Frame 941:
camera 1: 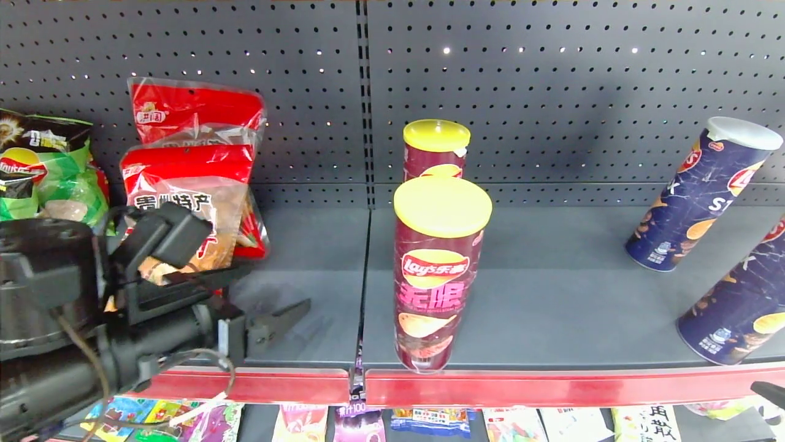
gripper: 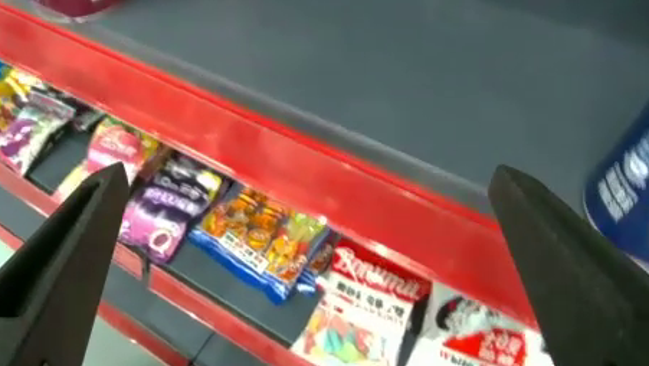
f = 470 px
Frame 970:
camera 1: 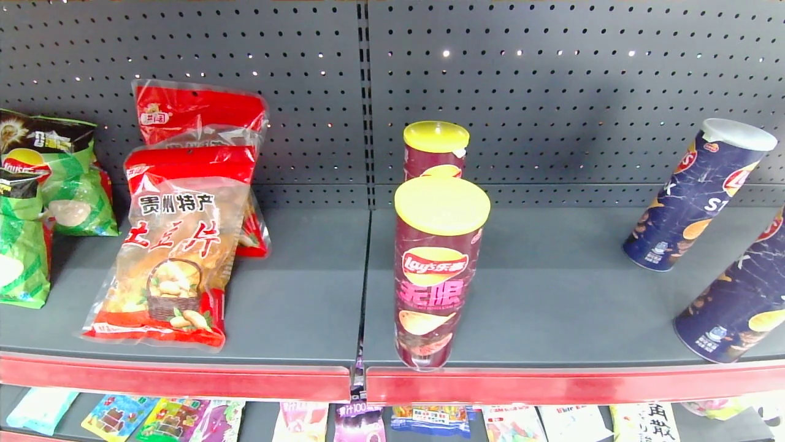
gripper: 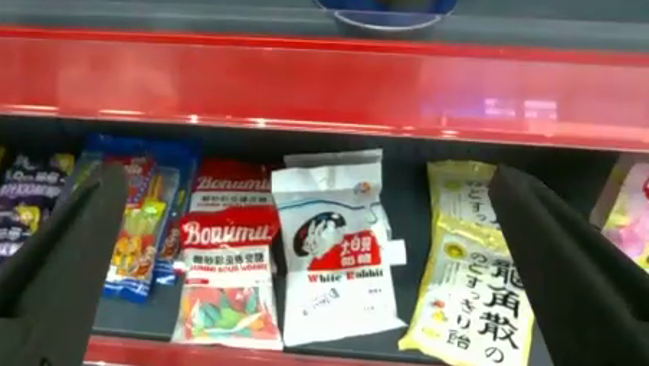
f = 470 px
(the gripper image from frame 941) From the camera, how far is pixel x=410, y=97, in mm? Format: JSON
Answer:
{"answer_mm": 249}
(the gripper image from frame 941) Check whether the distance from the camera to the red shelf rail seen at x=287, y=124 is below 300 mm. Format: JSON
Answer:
{"answer": true}
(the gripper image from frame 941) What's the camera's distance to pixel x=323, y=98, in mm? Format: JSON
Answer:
{"answer_mm": 245}
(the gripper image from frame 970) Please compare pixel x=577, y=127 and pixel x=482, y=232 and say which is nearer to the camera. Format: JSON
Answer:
{"answer": "pixel x=577, y=127"}
